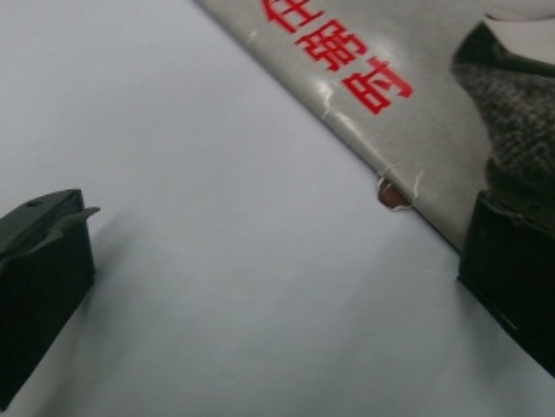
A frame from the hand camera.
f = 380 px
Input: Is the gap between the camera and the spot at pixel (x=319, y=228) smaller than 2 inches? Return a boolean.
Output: false
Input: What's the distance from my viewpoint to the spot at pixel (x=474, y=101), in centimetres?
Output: 11.8
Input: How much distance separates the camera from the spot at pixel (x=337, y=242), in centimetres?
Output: 10.1
